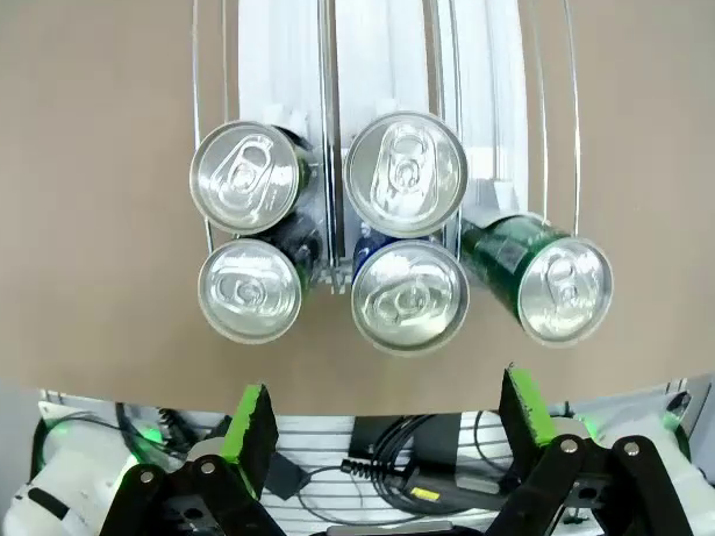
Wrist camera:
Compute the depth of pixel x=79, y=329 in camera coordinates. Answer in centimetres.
34.2 centimetres.

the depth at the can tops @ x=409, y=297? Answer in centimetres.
17.8 centimetres.

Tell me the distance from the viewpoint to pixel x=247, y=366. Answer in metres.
0.348 metres.

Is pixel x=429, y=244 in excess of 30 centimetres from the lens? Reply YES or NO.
NO.

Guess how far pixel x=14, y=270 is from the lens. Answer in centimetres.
32.8 centimetres.

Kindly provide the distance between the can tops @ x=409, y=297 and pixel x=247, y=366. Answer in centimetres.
21.8 centimetres.

